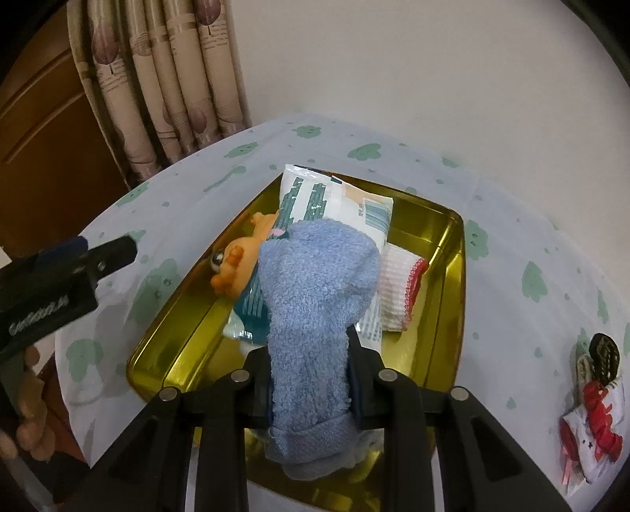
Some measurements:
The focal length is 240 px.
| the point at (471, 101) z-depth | 229 millimeters. |
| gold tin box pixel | (453, 276) |
